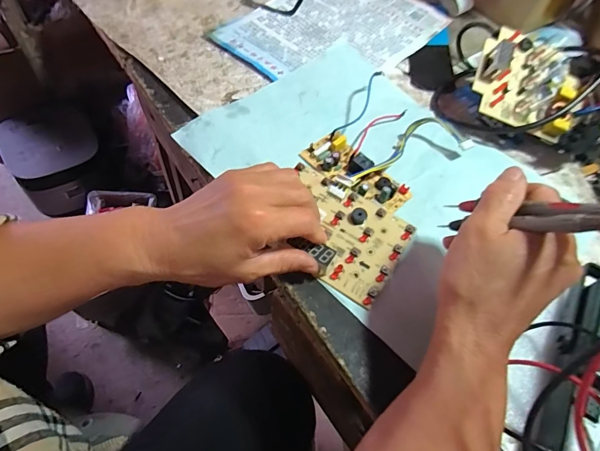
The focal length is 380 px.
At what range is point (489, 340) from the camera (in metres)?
0.221

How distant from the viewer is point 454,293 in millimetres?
234

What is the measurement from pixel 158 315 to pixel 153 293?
0.073 meters

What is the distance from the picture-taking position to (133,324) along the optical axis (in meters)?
1.044

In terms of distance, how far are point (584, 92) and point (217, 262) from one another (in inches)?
15.66

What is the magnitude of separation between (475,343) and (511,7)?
1.705ft

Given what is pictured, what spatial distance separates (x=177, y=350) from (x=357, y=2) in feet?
3.080

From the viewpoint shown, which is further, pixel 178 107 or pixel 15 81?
pixel 15 81

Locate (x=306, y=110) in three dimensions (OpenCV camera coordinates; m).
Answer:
(0.008, -0.130, 0.428)

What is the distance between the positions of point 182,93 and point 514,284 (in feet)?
1.249

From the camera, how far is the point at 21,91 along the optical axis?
1.088m

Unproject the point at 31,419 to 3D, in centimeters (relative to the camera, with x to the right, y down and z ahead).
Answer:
(-19.8, 14.3, 27.9)

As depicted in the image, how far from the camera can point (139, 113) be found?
1.172m

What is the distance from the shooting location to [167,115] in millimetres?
409

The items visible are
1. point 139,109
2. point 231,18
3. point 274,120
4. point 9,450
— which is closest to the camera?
point 9,450

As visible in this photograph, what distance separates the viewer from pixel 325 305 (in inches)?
12.10

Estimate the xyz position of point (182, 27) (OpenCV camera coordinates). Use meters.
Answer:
(-0.155, -0.260, 0.498)

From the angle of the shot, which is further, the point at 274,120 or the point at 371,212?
the point at 274,120

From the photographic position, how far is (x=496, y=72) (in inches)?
15.65

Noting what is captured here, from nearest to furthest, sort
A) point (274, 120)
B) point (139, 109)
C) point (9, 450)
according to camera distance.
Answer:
point (9, 450)
point (274, 120)
point (139, 109)

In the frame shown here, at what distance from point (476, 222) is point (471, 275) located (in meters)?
0.036

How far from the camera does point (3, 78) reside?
1.039 metres

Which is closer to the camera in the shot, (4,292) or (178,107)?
(4,292)
